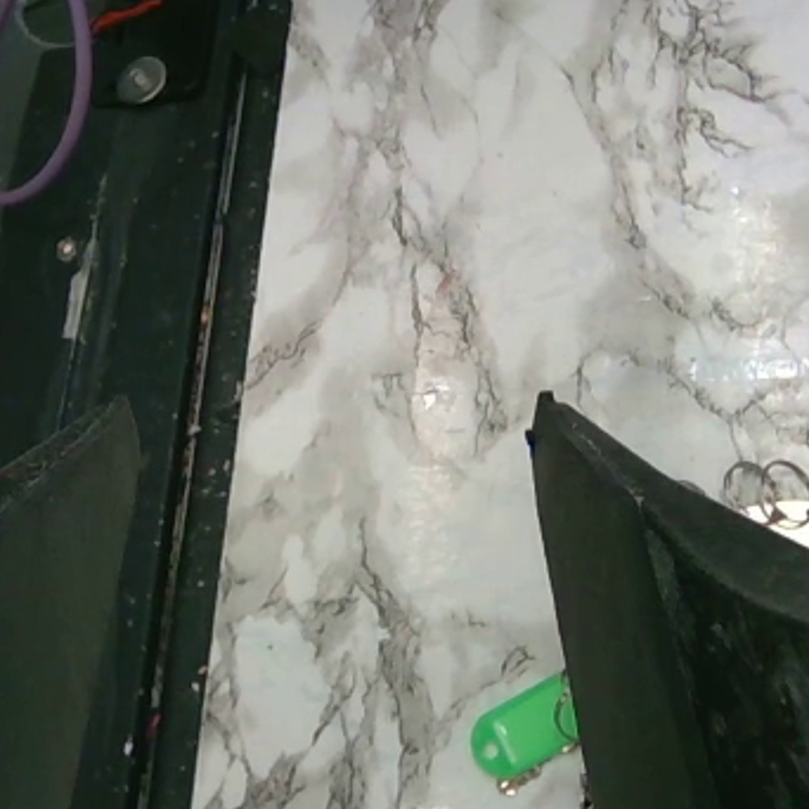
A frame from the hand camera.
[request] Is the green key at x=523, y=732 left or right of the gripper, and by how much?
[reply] 5.9 centimetres to the right
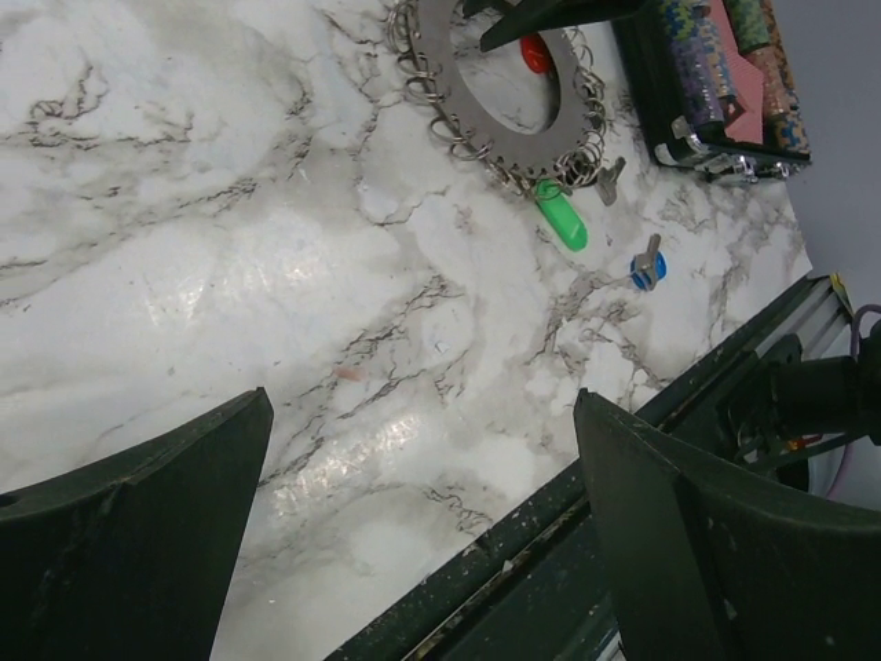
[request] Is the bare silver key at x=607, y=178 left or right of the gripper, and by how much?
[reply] 11.9 centimetres to the right
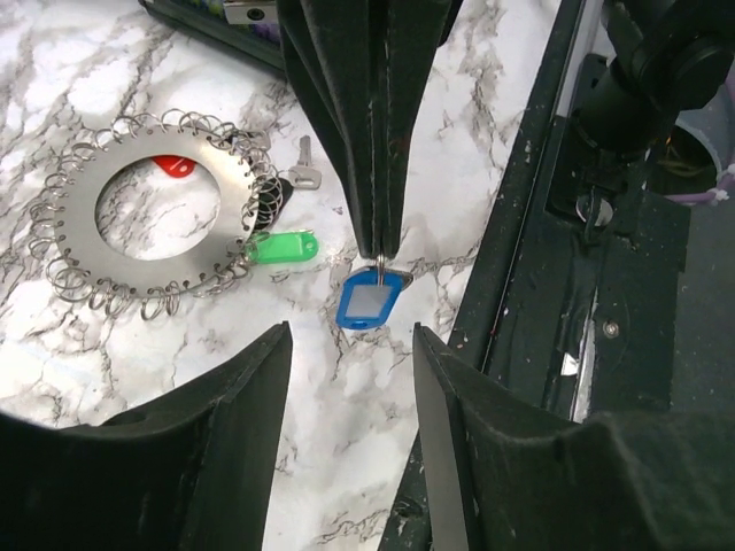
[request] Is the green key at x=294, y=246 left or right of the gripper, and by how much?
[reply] 4.7 centimetres to the left
